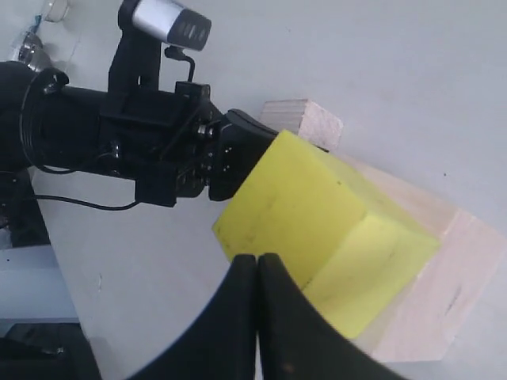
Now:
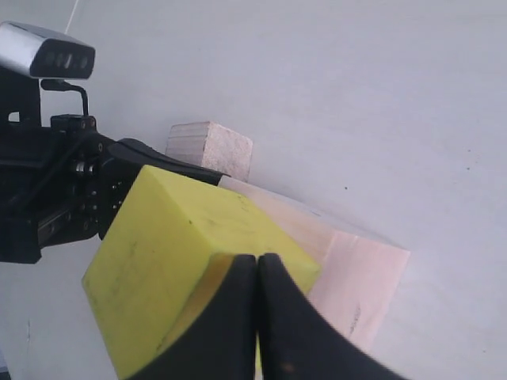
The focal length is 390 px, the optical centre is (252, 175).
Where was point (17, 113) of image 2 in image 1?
[139, 77]
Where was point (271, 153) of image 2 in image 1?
[362, 136]
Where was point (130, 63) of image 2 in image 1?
[214, 41]
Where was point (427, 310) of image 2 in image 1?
out of view
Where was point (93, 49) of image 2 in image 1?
[210, 22]
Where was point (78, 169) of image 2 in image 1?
[199, 131]
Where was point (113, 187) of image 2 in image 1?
[226, 151]
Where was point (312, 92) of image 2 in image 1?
[413, 77]
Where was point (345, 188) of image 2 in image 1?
[444, 174]
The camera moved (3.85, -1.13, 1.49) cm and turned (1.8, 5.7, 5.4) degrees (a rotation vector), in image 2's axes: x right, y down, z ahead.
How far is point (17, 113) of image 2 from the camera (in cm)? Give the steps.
In image 1: (139, 77)
Lens distortion: small
Without the rotation = (139, 77) rotated by (-1.8, -5.7, -5.4) degrees = (88, 100)
Shift in x = 88 - 17 = 71 px
Pixels from centre = 88 - 252 = -164 px
Depth = (focal length * move right - pixels from centre * move ahead) / shift = (390 * 3.85 - (-164) * 1.49) / 71 = (1501.5 - (-244.36)) / 71 = 1745.86 / 71 = 24.6 cm
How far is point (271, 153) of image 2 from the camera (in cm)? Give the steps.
In image 1: (362, 136)
Lens distortion: small
Without the rotation = (362, 136) rotated by (-1.8, -5.7, -5.4) degrees = (317, 141)
Shift in x = 317 - 271 = 46 px
Pixels from centre = 317 - 252 = 65 px
Depth = (focal length * move right - pixels from centre * move ahead) / shift = (390 * 3.85 - 65 * 1.49) / 46 = (1501.5 - 96.85) / 46 = 1404.65 / 46 = 30.5 cm
